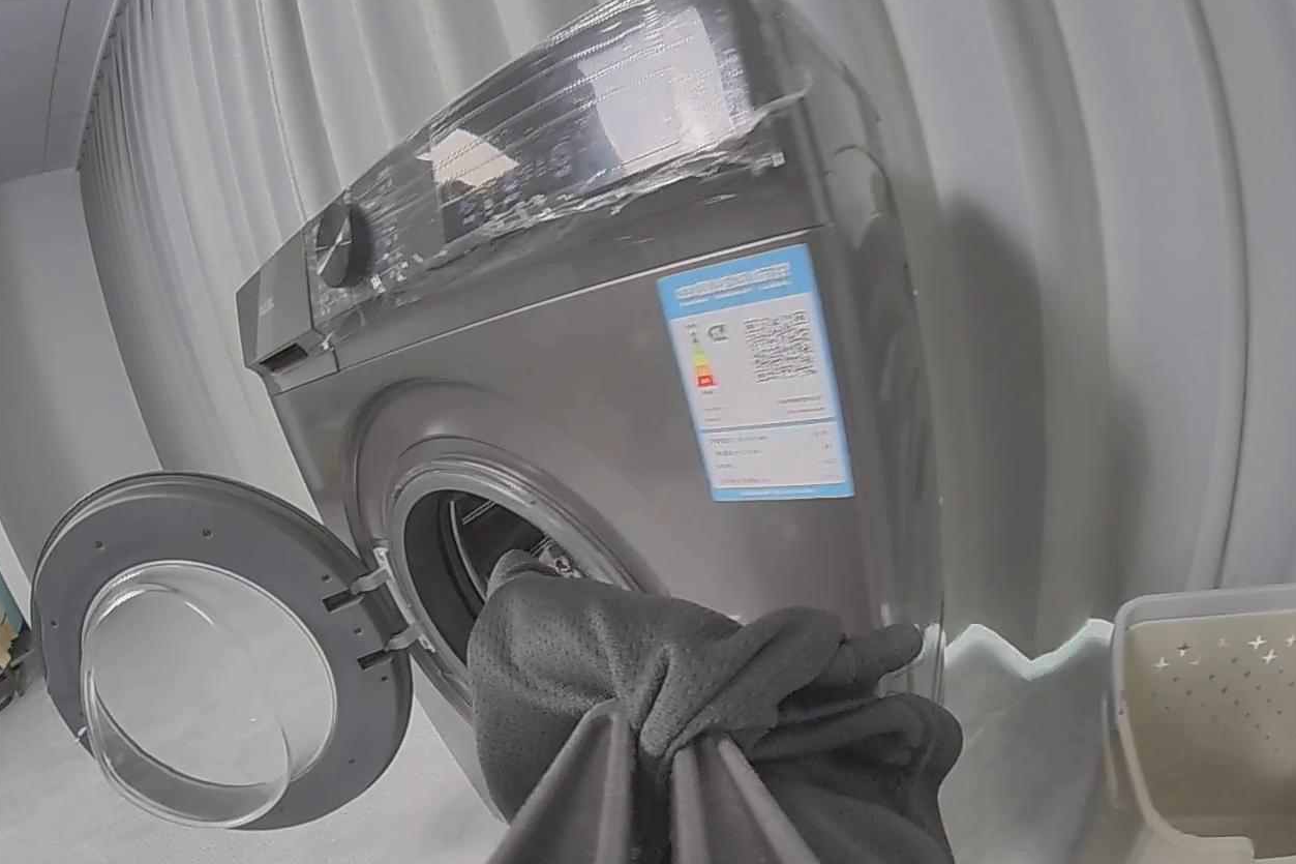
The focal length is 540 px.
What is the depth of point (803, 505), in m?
0.24
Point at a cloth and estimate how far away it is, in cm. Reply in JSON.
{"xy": [572, 665], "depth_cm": 9.1}
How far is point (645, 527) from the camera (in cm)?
30.5
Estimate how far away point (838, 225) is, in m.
0.20
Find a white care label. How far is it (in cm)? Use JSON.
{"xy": [745, 323], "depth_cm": 22.1}
